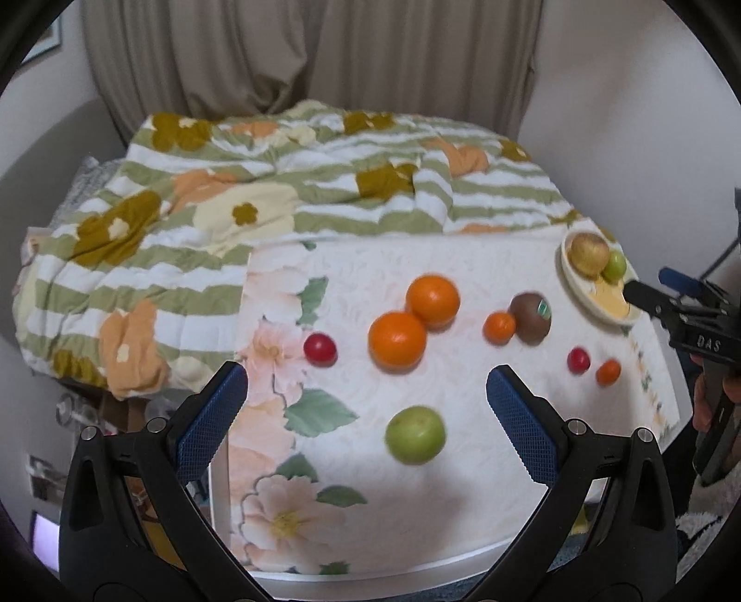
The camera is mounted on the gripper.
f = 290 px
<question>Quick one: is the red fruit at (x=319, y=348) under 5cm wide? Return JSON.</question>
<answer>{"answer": true}</answer>
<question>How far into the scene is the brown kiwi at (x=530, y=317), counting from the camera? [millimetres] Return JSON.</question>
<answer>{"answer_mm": 289}</answer>
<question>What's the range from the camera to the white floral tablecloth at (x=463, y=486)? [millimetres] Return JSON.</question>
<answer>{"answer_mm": 208}</answer>
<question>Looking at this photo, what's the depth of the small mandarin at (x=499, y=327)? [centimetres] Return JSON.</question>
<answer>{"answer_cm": 28.8}</answer>
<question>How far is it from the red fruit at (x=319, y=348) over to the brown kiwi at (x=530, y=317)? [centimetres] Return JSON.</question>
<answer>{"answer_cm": 23.5}</answer>
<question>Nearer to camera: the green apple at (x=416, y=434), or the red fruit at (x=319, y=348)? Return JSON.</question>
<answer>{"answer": "green apple"}</answer>
